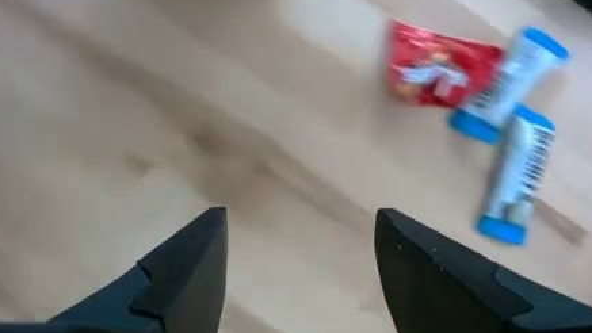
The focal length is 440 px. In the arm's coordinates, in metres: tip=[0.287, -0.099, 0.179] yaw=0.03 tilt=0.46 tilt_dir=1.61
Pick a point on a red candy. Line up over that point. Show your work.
Red candy: at (443, 65)
Going straight down, the gripper lands at: (288, 213)
Error right in the picture: about 0.104 m
Error up in the picture: about 0.100 m
Picture right, in the arm's axes = (cos(yaw), sin(yaw)) = (cos(0.03), sin(0.03)) = (1.000, 0.030)
Picture up, in the arm's axes = (-sin(yaw), cos(yaw)) = (-0.030, 1.000)
Move = error right * picture right + error up * picture up = 0.104 * (1.000, 0.030) + 0.100 * (-0.030, 1.000) = (0.101, 0.103) m
New position = tip + move = (0.287, -0.099) + (0.101, 0.103) = (0.388, 0.004) m
Distance to move = sqrt(0.101^2 + 0.103^2) = 0.144 m
Lined up to begin with (within 0.02 m)? 0.144 >= 0.02, so no
